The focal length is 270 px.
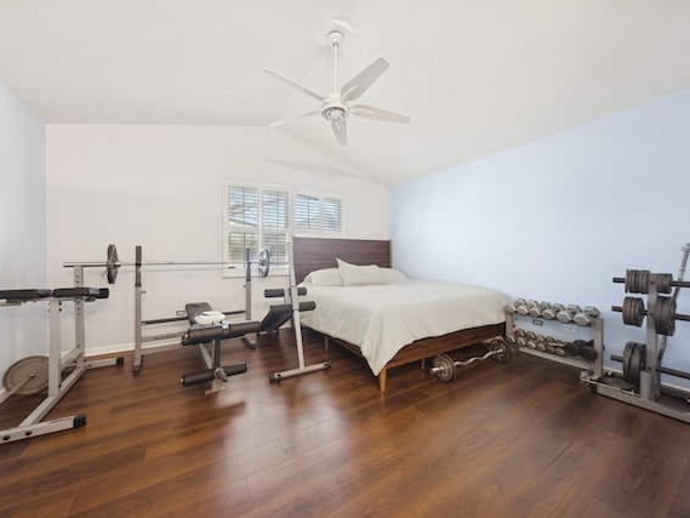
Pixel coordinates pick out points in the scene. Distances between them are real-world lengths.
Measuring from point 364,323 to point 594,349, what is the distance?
2188 mm

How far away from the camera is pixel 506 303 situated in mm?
3391

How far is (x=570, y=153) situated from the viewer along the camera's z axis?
9.63ft

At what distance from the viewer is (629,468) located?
58.4 inches

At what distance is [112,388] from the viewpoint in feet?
7.44

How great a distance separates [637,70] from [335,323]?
3.34 metres

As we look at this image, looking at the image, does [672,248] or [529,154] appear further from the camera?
[529,154]

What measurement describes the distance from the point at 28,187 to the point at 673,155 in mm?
5736

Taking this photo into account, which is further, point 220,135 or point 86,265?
point 220,135

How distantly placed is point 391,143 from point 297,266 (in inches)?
90.2

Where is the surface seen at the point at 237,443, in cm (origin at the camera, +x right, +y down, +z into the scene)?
(-66, 112, 164)

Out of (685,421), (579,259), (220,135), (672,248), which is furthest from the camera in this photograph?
(220,135)

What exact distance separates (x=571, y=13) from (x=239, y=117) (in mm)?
3357

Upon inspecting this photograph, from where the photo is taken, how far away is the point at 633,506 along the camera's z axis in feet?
4.14

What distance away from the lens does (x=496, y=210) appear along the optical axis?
11.9 feet

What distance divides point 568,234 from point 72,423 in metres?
4.56

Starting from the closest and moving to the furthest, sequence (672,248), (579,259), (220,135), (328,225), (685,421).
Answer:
1. (685,421)
2. (672,248)
3. (579,259)
4. (220,135)
5. (328,225)

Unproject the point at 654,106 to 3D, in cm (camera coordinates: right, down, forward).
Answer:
(272, -135, 243)

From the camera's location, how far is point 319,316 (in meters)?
3.22

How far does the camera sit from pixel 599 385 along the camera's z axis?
7.52 ft

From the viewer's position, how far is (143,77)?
92.6 inches

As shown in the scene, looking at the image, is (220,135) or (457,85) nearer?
(457,85)

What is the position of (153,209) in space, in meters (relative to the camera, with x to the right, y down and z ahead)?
(-2.37, -0.61, 3.30)
